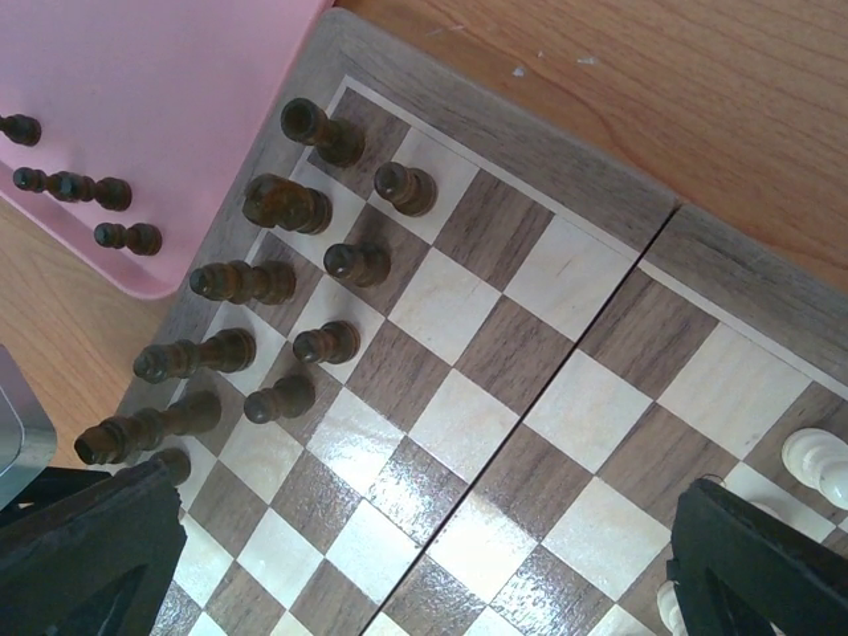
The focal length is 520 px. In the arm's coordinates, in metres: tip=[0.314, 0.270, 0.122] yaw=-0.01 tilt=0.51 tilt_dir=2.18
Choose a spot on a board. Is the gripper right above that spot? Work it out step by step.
Board: pixel (584, 347)
Where the gripper would land: (508, 409)
Error right in the image ≈ 0.025 m
Error up in the image ≈ 0.022 m
Image right, in the arm's axes = (cos(yaw), sin(yaw)) = (cos(-0.01), sin(-0.01)) = (1.000, -0.010)
Image up, in the arm's axes = (-sin(yaw), cos(yaw)) = (0.010, 1.000)
Move = error right × image right + error up × image up = 0.025 × (1.000, -0.010) + 0.022 × (0.010, 1.000) = (0.025, 0.022) m
Target = tip + move = (0.314, 0.270) + (0.025, 0.022) = (0.339, 0.292) m
Distance to move = √(0.025² + 0.022²) = 0.033 m
Lined up (within 0.02 m)? 0.033 ≥ 0.02, so no
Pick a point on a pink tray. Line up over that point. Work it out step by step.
Pink tray: pixel (151, 93)
Where the gripper would land: (508, 409)
Error right in the image ≈ -0.172 m
Error up in the image ≈ 0.133 m
Image right, in the arm's axes = (cos(yaw), sin(yaw)) = (cos(-0.01), sin(-0.01)) = (1.000, -0.010)
Image up, in the arm's axes = (-sin(yaw), cos(yaw)) = (0.010, 1.000)
Move = error right × image right + error up × image up = -0.172 × (1.000, -0.010) + 0.133 × (0.010, 1.000) = (-0.171, 0.135) m
Target = tip + move = (0.314, 0.270) + (-0.171, 0.135) = (0.143, 0.405) m
Distance to move = √((-0.171)² + 0.135²) = 0.218 m
Lined up before the move (within 0.02 m)? 0.218 ≥ 0.02, so no
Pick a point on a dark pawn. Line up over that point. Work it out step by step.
Dark pawn: pixel (337, 139)
Where the gripper would land: (508, 409)
Error right in the image ≈ -0.057 m
Error up in the image ≈ 0.091 m
Image right, in the arm's axes = (cos(yaw), sin(yaw)) = (cos(-0.01), sin(-0.01)) = (1.000, -0.010)
Image up, in the arm's axes = (-sin(yaw), cos(yaw)) = (0.010, 1.000)
Move = error right × image right + error up × image up = -0.057 × (1.000, -0.010) + 0.091 × (0.010, 1.000) = (-0.056, 0.092) m
Target = tip + move = (0.314, 0.270) + (-0.056, 0.092) = (0.258, 0.362) m
Distance to move = √((-0.056)² + 0.092²) = 0.108 m
Lined up before the move (within 0.02 m)? 0.108 ≥ 0.02, so no
